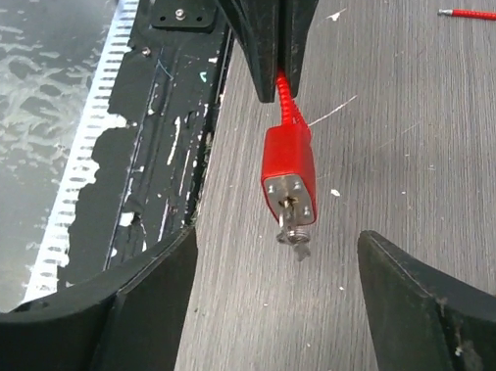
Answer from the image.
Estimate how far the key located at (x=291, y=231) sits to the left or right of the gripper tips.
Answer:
0.006m to the right
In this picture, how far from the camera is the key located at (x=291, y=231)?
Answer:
0.150m
